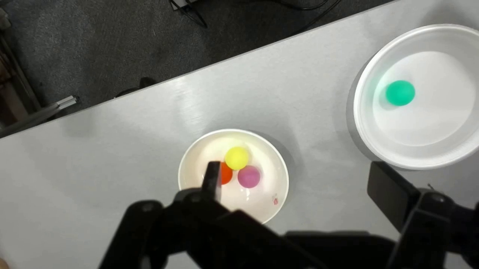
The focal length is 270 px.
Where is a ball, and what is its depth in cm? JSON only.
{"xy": [249, 177], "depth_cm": 45.7}
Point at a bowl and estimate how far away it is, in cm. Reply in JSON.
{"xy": [267, 205], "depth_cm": 45.9}
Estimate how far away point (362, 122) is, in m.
0.437
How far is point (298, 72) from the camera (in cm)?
44.5
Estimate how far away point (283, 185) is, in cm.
44.0
